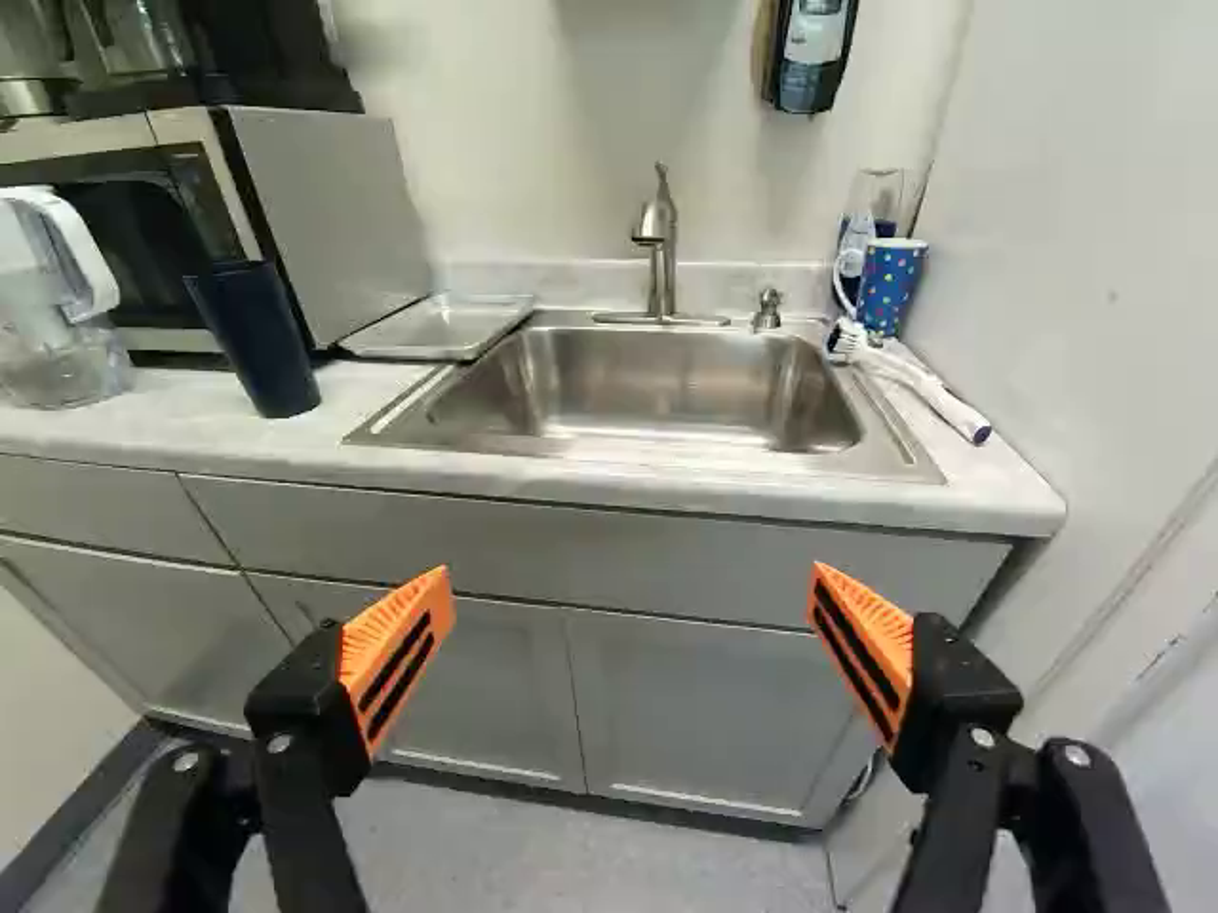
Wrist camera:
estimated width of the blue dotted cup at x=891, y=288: 8cm.
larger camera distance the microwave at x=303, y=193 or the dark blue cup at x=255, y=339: The microwave.
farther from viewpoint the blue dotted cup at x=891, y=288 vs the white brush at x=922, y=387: The blue dotted cup.
